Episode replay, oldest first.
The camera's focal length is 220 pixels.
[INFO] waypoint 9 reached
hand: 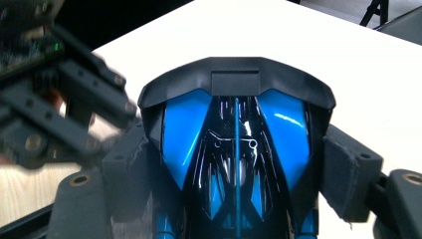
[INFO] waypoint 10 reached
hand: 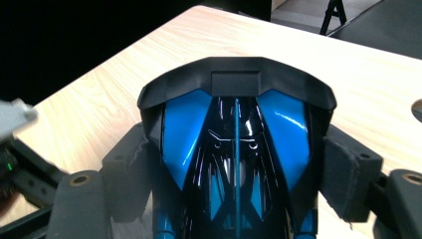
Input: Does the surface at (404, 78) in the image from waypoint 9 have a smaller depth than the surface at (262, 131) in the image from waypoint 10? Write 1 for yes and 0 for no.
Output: 0
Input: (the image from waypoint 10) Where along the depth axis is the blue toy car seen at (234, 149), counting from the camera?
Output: 7.2 cm
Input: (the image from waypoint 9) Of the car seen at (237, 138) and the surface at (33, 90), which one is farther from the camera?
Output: The surface at (33, 90)
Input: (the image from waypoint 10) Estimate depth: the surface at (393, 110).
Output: 25.8 cm
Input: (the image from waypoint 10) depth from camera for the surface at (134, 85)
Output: 42.3 cm
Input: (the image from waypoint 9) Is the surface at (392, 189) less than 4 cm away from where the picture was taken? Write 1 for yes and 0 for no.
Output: 0
